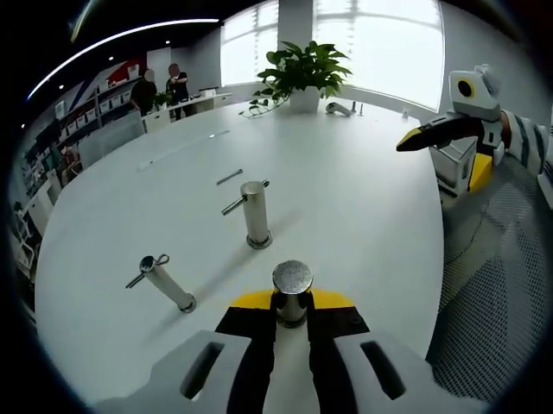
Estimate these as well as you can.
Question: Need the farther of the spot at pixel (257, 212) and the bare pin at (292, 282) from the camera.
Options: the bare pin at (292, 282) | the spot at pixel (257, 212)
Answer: the spot at pixel (257, 212)

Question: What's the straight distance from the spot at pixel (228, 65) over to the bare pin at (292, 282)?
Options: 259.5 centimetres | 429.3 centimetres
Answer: 429.3 centimetres

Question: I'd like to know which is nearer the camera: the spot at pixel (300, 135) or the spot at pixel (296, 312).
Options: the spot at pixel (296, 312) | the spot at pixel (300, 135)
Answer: the spot at pixel (296, 312)

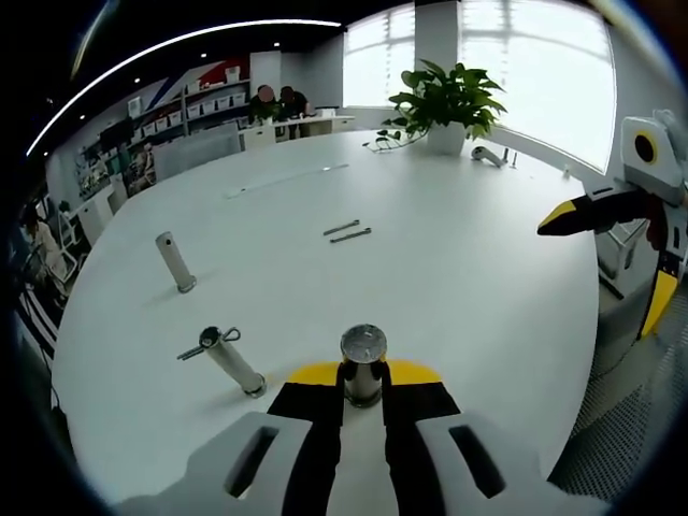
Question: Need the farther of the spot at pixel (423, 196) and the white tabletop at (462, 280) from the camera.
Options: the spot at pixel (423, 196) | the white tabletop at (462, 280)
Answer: the spot at pixel (423, 196)

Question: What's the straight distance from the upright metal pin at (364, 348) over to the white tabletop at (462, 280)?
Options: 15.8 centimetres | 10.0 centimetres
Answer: 15.8 centimetres

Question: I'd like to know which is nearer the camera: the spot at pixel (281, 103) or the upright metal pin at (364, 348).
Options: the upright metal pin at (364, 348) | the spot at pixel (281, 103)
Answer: the upright metal pin at (364, 348)

